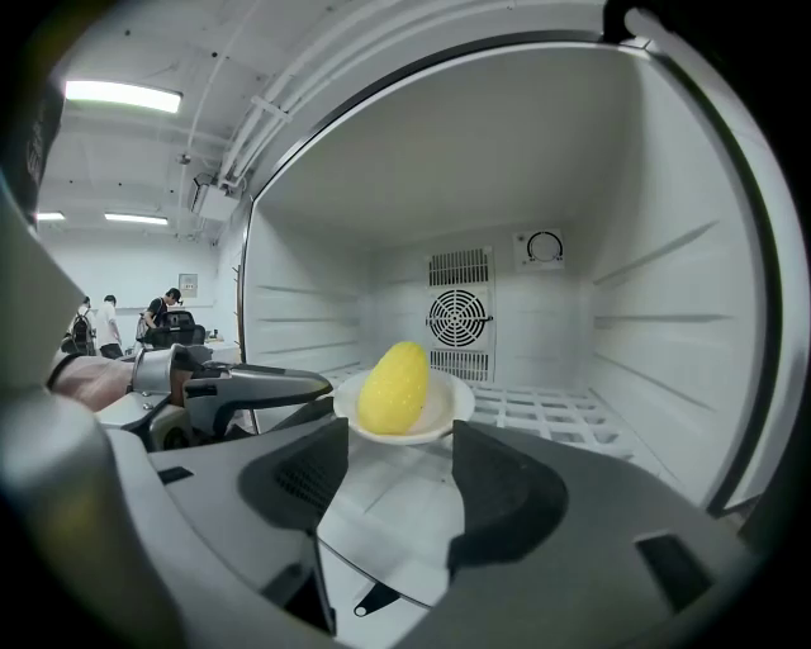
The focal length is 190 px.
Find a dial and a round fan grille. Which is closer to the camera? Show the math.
Dial: pixel (544, 246), depth ≈ 20.3 cm
Round fan grille: pixel (459, 316), depth ≈ 26.5 cm
Depths: 20.3 < 26.5
Answer: dial
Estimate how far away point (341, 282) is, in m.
0.31
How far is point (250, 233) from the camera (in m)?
0.18
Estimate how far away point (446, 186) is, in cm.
17.1
